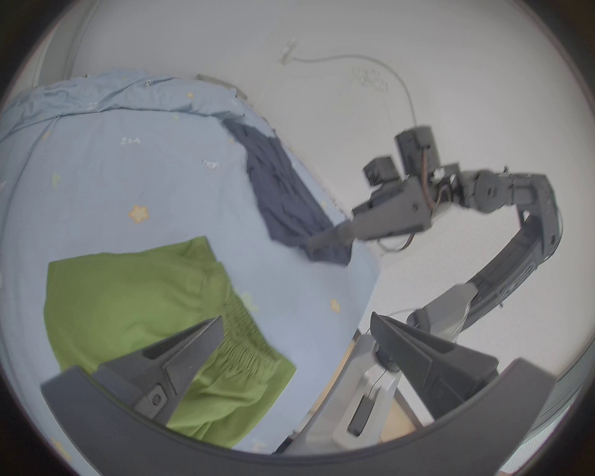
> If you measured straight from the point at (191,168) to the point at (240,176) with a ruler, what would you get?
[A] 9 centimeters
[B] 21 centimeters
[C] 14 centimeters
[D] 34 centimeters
C
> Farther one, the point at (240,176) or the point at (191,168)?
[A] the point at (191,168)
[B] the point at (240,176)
B
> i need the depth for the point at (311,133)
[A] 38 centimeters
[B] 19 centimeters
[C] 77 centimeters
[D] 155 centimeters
C
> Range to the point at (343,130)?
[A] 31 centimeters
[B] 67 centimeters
B
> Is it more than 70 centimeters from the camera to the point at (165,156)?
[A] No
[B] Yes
A
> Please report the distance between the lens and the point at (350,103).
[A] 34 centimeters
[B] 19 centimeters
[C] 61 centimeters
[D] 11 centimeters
C
